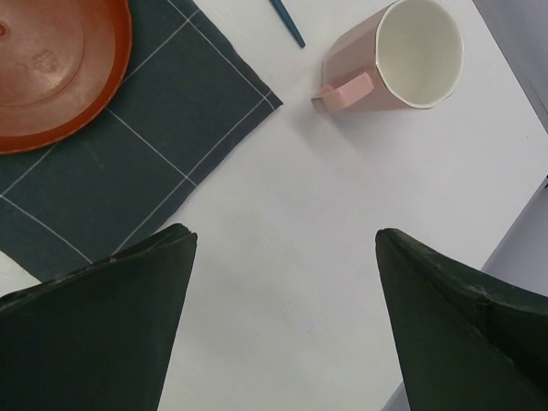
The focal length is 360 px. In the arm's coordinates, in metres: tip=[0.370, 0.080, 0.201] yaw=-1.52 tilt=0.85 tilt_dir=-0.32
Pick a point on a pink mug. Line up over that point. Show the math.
Pink mug: at (402, 57)
Going straight down, the gripper lands at: (205, 189)
Error right in the picture: about 0.166 m
Error up in the picture: about 0.119 m
Picture right, in the arm's axes = (cos(yaw), sin(yaw)) = (cos(-1.52), sin(-1.52)) = (0.051, -0.999)
Picture up, in the arm's axes = (-sin(yaw), cos(yaw)) = (0.999, 0.051)
Move = error right * picture right + error up * picture up = 0.166 * (0.051, -0.999) + 0.119 * (0.999, 0.051) = (0.127, -0.160) m
Goal = tip + move = (0.370, 0.080) + (0.127, -0.160) = (0.497, -0.080) m
Distance to move = sqrt(0.127^2 + (-0.160)^2) = 0.204 m
Lined up before moving (within 0.02 m)? 0.204 >= 0.02, so no
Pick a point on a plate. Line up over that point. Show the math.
Plate: at (53, 52)
Going straight down, the gripper lands at: (205, 189)
Error right in the picture: about -0.111 m
Error up in the picture: about 0.106 m
Picture right, in the arm's axes = (cos(yaw), sin(yaw)) = (cos(-1.52), sin(-1.52)) = (0.051, -0.999)
Picture up, in the arm's axes = (-sin(yaw), cos(yaw)) = (0.999, 0.051)
Move = error right * picture right + error up * picture up = -0.111 * (0.051, -0.999) + 0.106 * (0.999, 0.051) = (0.100, 0.116) m
Goal = tip + move = (0.370, 0.080) + (0.100, 0.116) = (0.470, 0.196) m
Distance to move = sqrt(0.100^2 + 0.116^2) = 0.153 m
Lined up before moving (within 0.02 m)? 0.153 >= 0.02, so no
